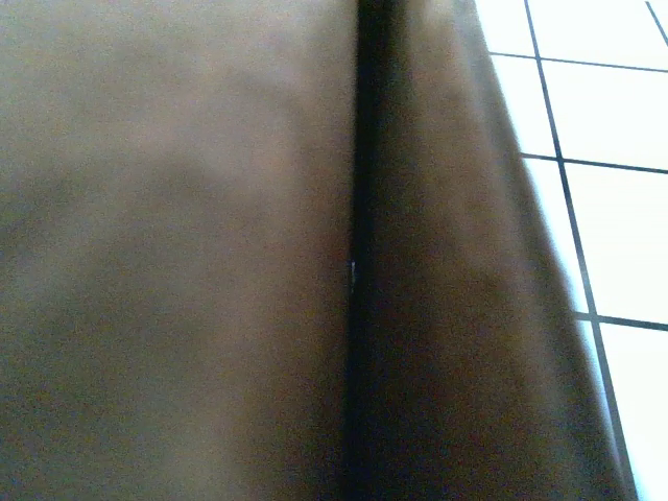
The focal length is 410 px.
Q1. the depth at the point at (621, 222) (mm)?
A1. 215 mm

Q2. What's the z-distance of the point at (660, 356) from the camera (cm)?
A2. 17.7 cm

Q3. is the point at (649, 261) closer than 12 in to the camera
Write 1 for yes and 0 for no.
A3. 1

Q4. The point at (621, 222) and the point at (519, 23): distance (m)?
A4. 0.188 m

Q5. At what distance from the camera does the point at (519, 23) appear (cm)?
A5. 31.3 cm

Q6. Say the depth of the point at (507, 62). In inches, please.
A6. 11.3 in

